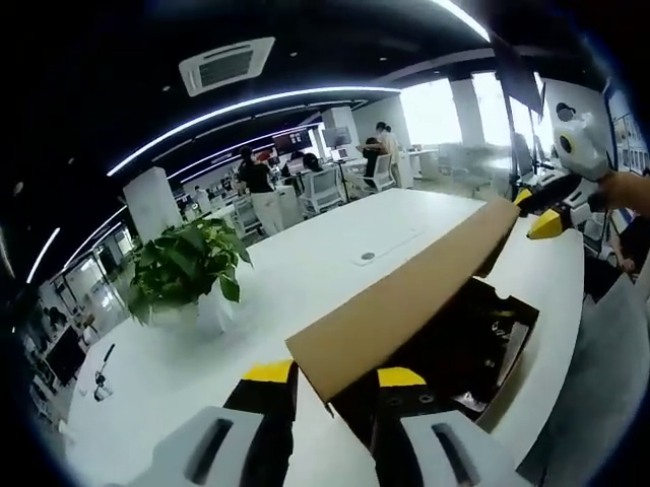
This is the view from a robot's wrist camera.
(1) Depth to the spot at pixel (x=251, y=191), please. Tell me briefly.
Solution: Along the camera's viewing axis, the spot at pixel (x=251, y=191) is 2.464 m out.
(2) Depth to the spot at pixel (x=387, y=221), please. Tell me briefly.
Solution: Along the camera's viewing axis, the spot at pixel (x=387, y=221) is 0.836 m out.
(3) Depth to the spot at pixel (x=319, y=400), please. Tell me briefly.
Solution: Along the camera's viewing axis, the spot at pixel (x=319, y=400) is 0.294 m out.
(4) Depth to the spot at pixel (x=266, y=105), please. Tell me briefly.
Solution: Along the camera's viewing axis, the spot at pixel (x=266, y=105) is 3.504 m out.
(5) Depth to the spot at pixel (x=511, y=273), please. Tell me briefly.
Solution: Along the camera's viewing axis, the spot at pixel (x=511, y=273) is 0.394 m out.
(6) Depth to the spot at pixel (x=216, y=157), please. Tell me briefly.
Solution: Along the camera's viewing axis, the spot at pixel (x=216, y=157) is 4.950 m out.
